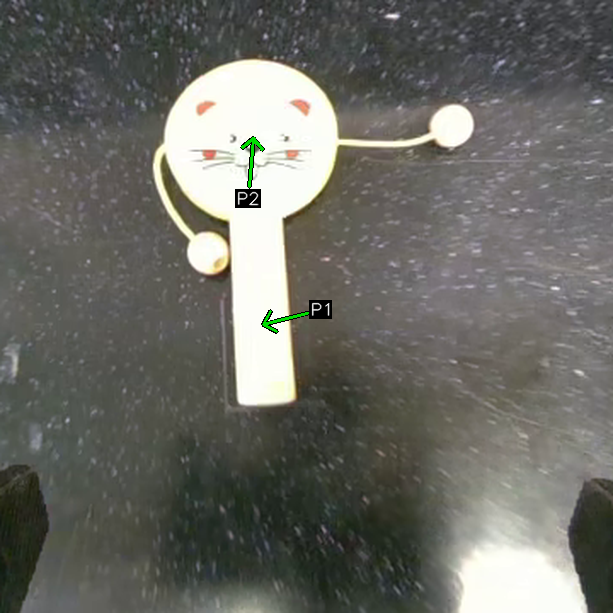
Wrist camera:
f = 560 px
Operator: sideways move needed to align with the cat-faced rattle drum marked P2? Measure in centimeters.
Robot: 1.8 cm left
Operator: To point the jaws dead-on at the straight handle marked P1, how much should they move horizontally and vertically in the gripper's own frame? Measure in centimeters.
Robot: 1.3 cm left, then 0.1 cm up
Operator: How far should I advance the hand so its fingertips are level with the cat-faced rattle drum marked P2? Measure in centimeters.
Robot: 8.7 cm
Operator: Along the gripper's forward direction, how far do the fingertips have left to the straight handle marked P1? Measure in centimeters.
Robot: 5.6 cm
